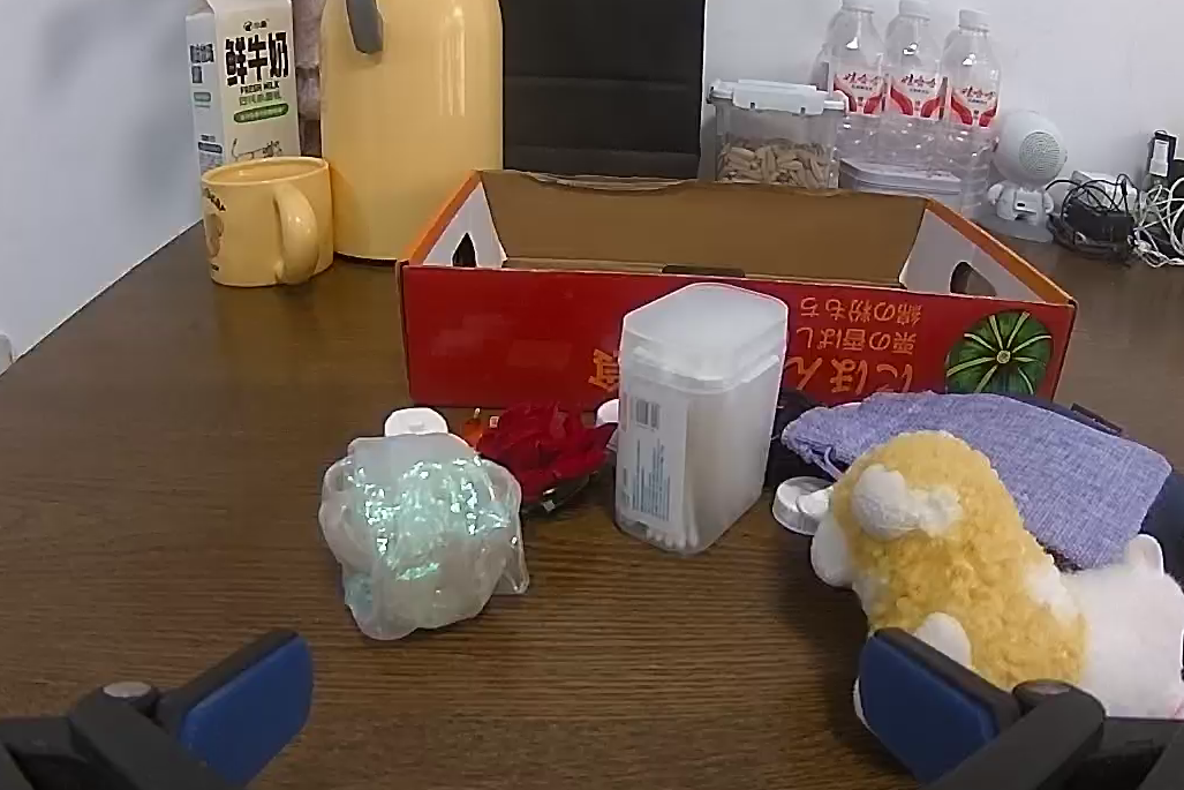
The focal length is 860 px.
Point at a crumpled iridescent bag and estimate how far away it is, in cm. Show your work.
Position in the image: (422, 538)
Edges: (330, 550), (518, 486)
Span in pixels = √((518 - 330)² + (550 - 486)²) = 199 px
Actual span ≈ 6.0 cm
Depth = focal length × actual span / span in pixels = 860 × 6.0 / 199 = 25.9 cm
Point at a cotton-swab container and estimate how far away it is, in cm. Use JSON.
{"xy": [699, 416], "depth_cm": 28.5}
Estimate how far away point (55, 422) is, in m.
0.392
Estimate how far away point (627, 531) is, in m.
0.324
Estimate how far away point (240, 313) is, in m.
0.531
